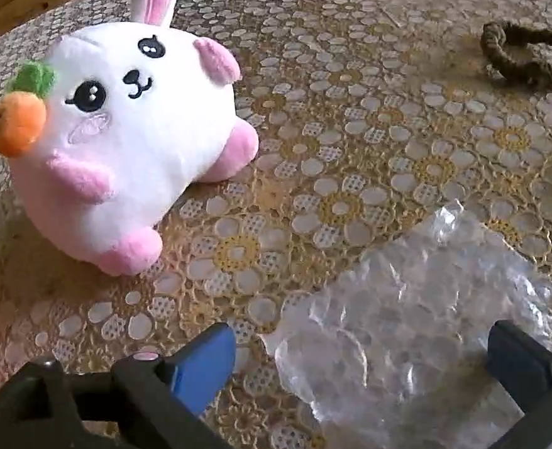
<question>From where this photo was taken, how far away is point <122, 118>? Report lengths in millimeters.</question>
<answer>I'd estimate 162 millimeters.</answer>
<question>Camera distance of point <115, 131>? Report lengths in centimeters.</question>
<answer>Point <115, 131> sits about 16.0 centimeters away.</answer>
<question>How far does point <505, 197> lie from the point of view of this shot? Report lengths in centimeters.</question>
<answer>Somewhere near 19.1 centimeters.</answer>
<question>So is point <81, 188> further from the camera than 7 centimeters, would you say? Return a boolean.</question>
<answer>True</answer>
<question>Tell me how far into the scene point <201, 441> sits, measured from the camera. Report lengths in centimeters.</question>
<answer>Its depth is about 7.0 centimeters.</answer>
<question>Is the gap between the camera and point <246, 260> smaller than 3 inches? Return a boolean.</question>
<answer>False</answer>
